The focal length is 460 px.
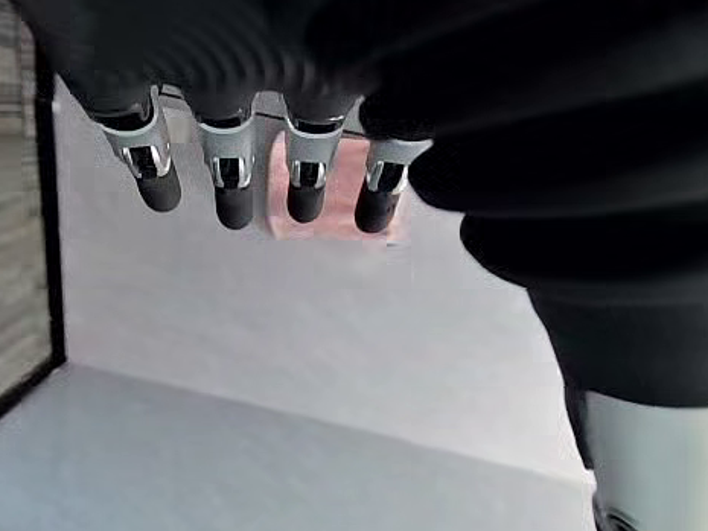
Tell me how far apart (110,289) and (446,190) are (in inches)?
49.60

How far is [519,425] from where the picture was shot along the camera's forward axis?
1091mm

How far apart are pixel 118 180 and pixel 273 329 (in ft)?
1.718

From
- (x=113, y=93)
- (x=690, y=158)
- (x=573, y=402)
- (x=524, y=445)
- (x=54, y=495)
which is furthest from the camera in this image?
(x=524, y=445)

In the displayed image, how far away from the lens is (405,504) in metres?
0.963

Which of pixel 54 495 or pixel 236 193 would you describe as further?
pixel 54 495

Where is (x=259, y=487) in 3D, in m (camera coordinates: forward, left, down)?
(0.934, 0.198, 0.462)

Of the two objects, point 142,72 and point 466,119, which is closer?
point 466,119

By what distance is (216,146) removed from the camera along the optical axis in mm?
149

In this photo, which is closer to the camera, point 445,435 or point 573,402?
point 573,402

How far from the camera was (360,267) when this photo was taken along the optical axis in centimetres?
106.4

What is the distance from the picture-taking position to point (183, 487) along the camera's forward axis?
0.902m

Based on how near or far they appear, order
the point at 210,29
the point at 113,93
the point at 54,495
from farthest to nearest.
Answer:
the point at 54,495 > the point at 113,93 > the point at 210,29

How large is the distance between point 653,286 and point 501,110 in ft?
0.114

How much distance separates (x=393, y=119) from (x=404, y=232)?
3.136ft

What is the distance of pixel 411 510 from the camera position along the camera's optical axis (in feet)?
3.117

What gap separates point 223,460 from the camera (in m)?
0.980

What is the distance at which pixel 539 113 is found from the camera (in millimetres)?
64

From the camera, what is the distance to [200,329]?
115.7 cm

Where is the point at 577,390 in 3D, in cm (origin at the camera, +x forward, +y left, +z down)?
(14.4, -6.8, 3.8)

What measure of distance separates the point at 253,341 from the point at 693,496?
107.3 cm

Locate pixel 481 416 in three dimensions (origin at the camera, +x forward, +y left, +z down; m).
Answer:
(1.101, -0.299, 0.357)

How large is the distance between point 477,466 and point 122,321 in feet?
3.163
